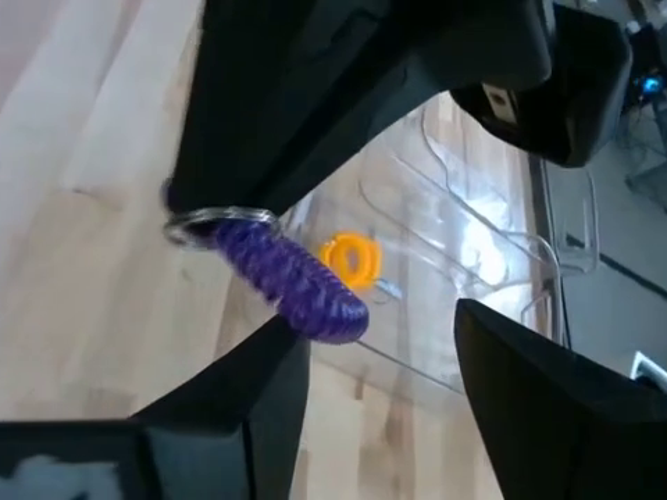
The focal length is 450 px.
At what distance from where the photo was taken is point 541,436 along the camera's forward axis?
0.070 m

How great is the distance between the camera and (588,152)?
134 mm

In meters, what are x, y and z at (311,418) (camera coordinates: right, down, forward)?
(-0.016, 0.130, 0.349)

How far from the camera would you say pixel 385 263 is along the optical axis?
0.445m

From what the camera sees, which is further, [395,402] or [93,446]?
[395,402]

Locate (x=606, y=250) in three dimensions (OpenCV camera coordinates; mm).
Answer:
(1568, 4, 2525)

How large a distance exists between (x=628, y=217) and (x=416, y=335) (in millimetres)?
3065

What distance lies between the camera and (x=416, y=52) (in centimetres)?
8.7

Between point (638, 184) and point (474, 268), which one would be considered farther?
point (638, 184)

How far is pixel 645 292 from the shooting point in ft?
8.669

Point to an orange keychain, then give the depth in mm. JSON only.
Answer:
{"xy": [352, 257], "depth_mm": 408}

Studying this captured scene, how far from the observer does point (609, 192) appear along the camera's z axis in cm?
282.3

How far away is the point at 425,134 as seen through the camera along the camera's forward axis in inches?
21.78

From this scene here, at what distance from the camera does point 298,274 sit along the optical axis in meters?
0.082

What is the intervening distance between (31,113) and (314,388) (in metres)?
0.284

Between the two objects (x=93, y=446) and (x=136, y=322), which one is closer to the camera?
(x=93, y=446)

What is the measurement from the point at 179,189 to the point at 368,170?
0.400m

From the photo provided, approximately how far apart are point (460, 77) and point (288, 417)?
0.251 feet
